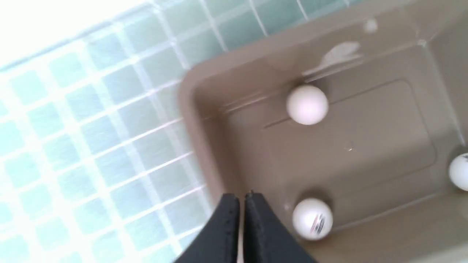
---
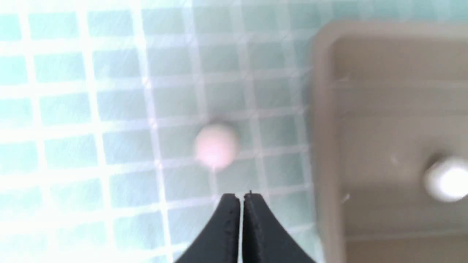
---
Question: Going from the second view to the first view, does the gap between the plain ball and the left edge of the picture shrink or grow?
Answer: grow

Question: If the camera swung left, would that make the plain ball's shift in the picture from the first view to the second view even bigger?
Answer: no

